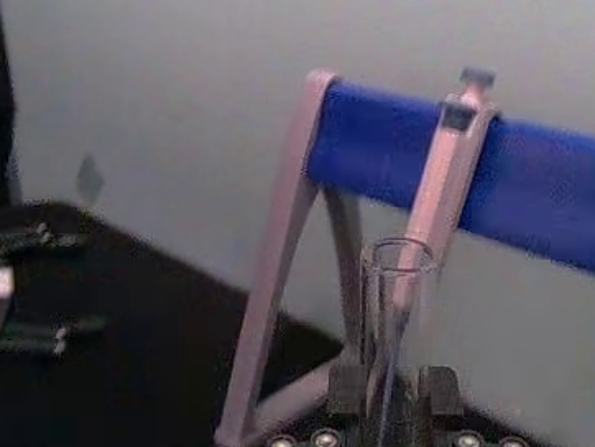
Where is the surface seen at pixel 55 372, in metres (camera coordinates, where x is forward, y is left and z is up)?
(0.576, 0.203, -0.124)

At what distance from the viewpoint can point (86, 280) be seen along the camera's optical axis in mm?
731

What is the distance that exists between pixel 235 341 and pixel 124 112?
338mm

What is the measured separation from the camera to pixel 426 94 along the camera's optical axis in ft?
1.66

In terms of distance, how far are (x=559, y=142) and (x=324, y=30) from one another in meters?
0.29

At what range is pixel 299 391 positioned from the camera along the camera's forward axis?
1.765 ft

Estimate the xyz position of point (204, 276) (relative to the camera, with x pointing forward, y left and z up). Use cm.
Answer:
(75.0, 10.3, -5.9)

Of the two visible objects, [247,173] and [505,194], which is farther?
[247,173]

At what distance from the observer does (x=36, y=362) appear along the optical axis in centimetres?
58.8

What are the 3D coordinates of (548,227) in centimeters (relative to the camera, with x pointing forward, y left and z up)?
(33.2, -13.2, -0.2)

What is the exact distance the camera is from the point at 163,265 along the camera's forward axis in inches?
30.39

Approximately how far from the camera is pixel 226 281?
2.444 feet

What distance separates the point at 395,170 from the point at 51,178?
0.71 metres

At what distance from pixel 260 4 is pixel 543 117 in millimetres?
295

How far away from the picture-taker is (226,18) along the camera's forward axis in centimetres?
64.1

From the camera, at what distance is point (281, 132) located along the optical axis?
24.81 inches

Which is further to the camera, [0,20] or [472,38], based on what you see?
[0,20]

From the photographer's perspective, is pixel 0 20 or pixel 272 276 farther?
pixel 0 20

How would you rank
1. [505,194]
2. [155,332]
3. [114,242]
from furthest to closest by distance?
1. [114,242]
2. [155,332]
3. [505,194]

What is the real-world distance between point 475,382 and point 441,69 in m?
0.26

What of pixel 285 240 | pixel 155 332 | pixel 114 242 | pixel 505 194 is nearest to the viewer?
pixel 505 194

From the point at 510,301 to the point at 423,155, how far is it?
0.18 meters

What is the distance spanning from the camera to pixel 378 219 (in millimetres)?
568
